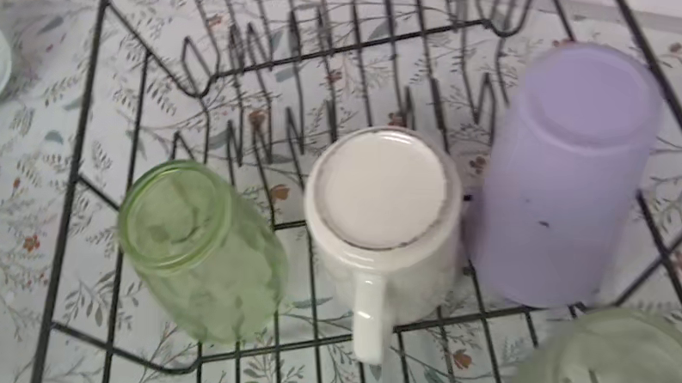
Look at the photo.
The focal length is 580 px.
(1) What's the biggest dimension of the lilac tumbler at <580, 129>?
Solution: The estimate for the length of the lilac tumbler at <580, 129> is 0.138 m.
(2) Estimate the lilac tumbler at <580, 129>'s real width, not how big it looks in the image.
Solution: The width of the lilac tumbler at <580, 129> is 0.067 m.
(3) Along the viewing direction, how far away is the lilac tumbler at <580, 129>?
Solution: The lilac tumbler at <580, 129> sits 0.245 m from the camera.
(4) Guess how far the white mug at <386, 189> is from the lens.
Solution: Along the camera's viewing axis, the white mug at <386, 189> is 0.300 m out.
